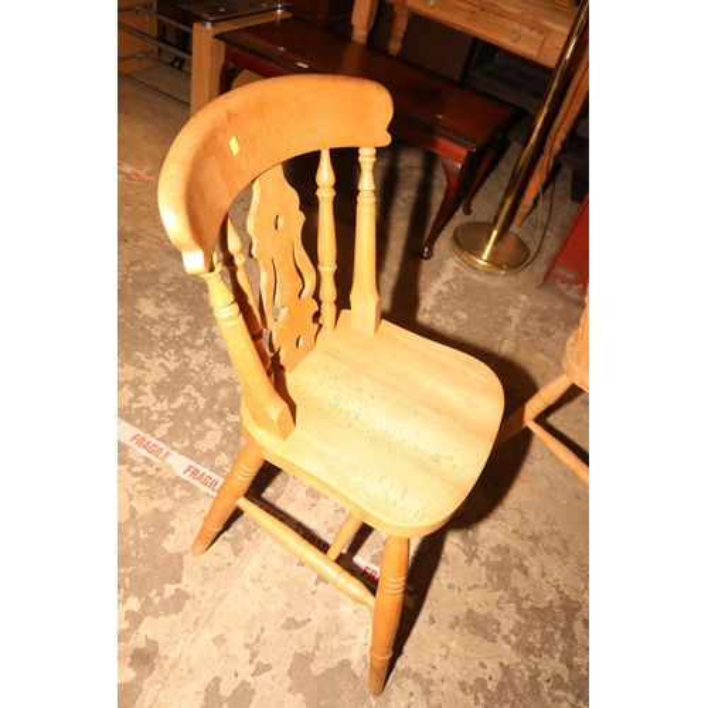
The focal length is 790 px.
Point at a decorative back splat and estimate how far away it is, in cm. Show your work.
Location: (283, 268)
Edges: (271, 169), (296, 364)
Size in pixels = sqrt((296 - 271)**2 + (364 - 169)**2) = 197 px
Real size ~ 27.7 cm
Distance from the camera = focal length * real size / size in pixels = 790 * 27.7 / 197 = 111.1 cm
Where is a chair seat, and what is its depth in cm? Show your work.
Location: (387, 425)
Edges: (242, 408), (492, 445)
Size in pixels = sqrt((492 - 242)**2 + (445 - 408)**2) = 253 px
Real size ~ 37.1 cm
Distance from the camera = focal length * real size / size in pixels = 790 * 37.1 / 253 = 115.8 cm
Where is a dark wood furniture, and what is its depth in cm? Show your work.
Location: (409, 91)
Edges: (220, 34), (492, 156)
Size in pixels = sqrt((492 - 220)**2 + (156 - 34)**2) = 298 px
Real size ~ 79.9 cm
Distance from the camera = focal length * real size / size in pixels = 790 * 79.9 / 298 = 211.8 cm
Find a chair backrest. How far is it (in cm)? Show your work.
Location: (275, 220)
Edges: (261, 424), (283, 78)
Size in pixels = sqrt((283 - 261)**2 + (424 - 78)**2) = 347 px
Real size ~ 45.0 cm
Distance from the camera = focal length * real size / size in pixels = 790 * 45.0 / 347 = 102.4 cm
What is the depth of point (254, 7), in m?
2.366
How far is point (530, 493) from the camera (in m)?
1.638
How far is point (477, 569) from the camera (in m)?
1.482
